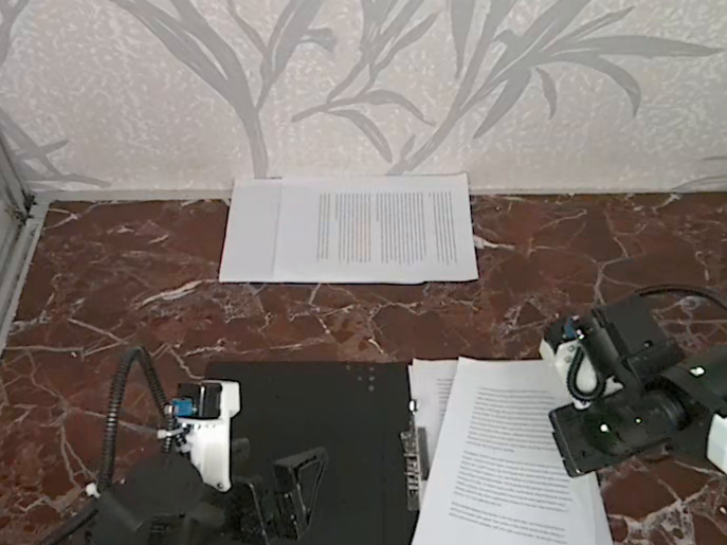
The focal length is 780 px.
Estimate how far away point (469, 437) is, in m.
0.941
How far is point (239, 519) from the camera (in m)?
0.662
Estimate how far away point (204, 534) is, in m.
0.653
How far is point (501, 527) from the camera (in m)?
0.897
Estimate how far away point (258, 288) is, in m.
1.126
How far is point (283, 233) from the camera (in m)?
1.193
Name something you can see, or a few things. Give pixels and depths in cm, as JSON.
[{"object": "silver metal folder clip", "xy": [412, 440], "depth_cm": 96.0}]
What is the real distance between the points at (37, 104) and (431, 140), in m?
0.587
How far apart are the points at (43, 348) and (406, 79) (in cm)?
62.8
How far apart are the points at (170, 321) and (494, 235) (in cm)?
49.9
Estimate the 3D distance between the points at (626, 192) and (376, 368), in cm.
53.5
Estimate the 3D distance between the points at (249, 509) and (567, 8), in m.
0.763
